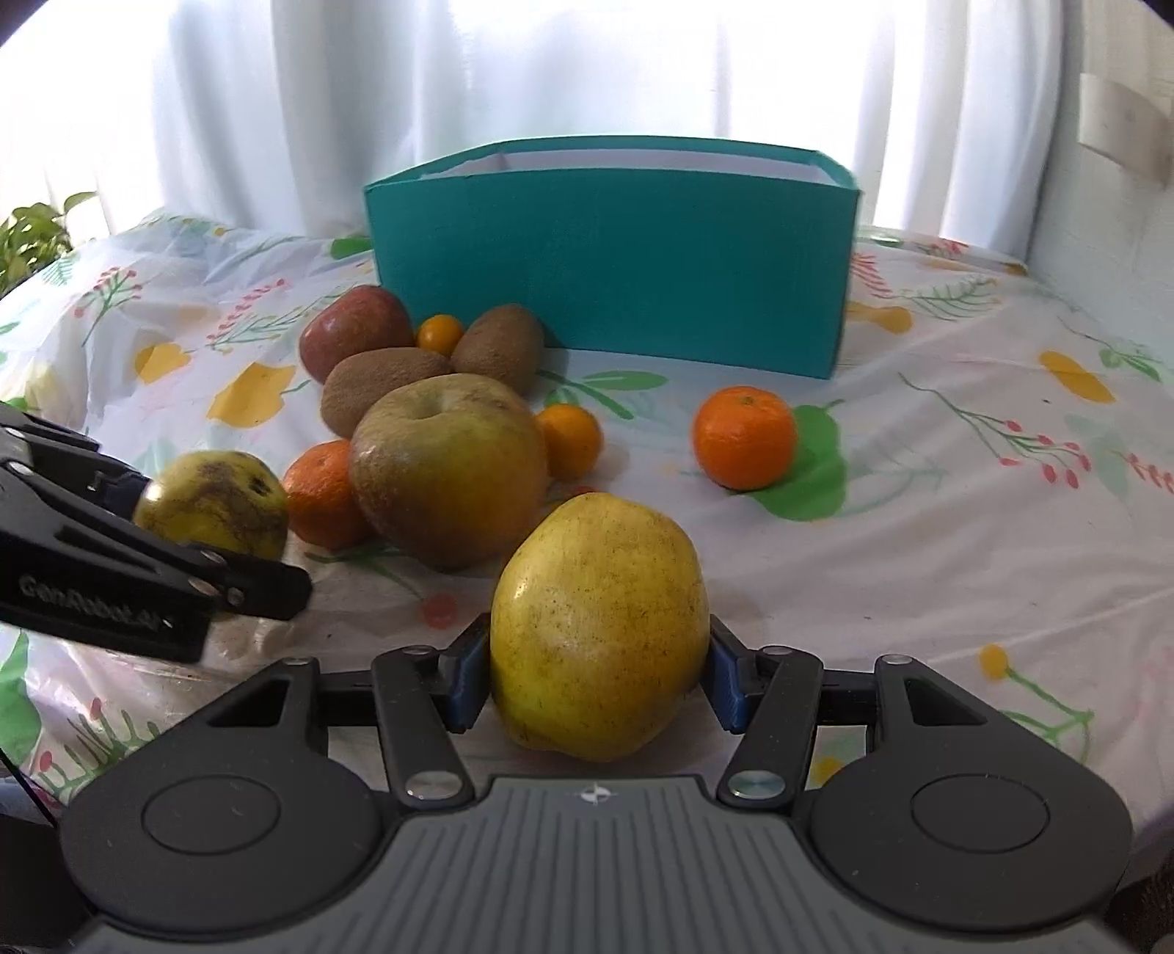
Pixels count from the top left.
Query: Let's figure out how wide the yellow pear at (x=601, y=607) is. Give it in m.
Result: approx. 0.046m
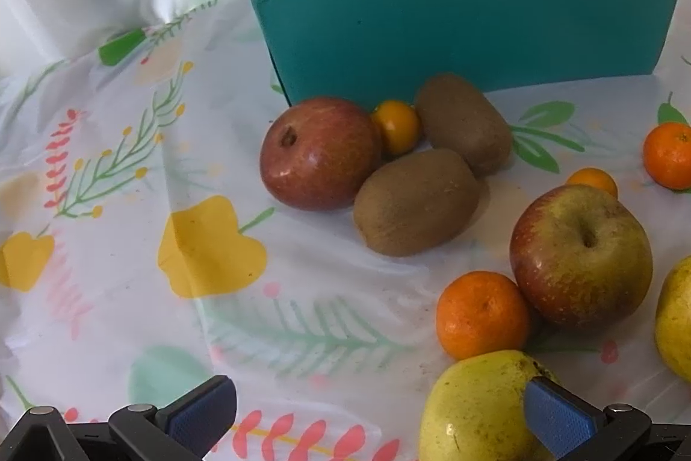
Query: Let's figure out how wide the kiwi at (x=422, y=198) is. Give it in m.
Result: approx. 0.066m
